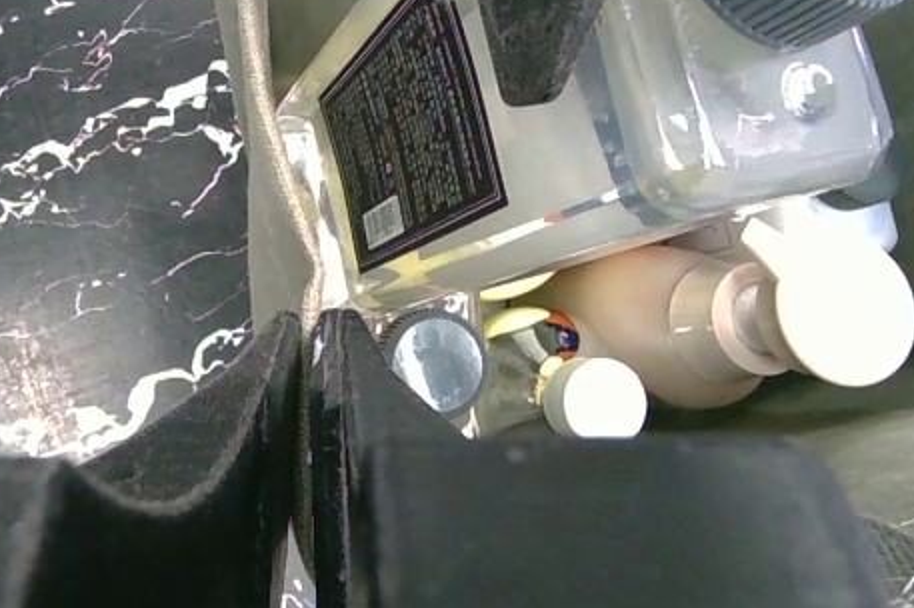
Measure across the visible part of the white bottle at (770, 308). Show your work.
Actual span ≈ 11.3 cm
Endpoints: (602, 332), (909, 289)
Span in the image = sqrt((909 - 602)^2 + (332 - 289)^2) = 310 px
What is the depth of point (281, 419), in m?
0.106
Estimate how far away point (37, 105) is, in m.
0.416
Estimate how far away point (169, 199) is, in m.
0.420
